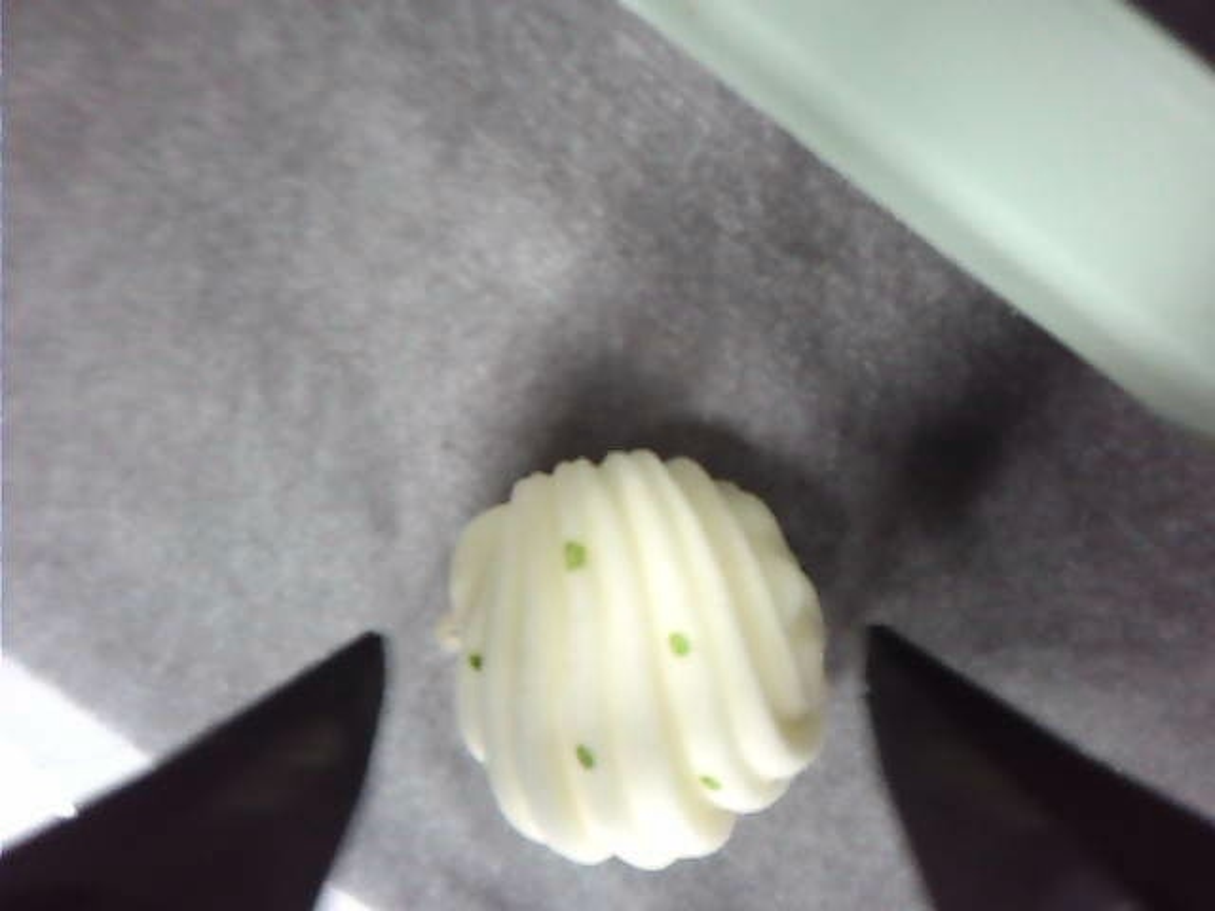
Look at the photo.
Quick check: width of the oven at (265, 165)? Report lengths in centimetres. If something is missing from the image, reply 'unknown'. unknown
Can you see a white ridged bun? yes
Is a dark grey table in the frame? yes
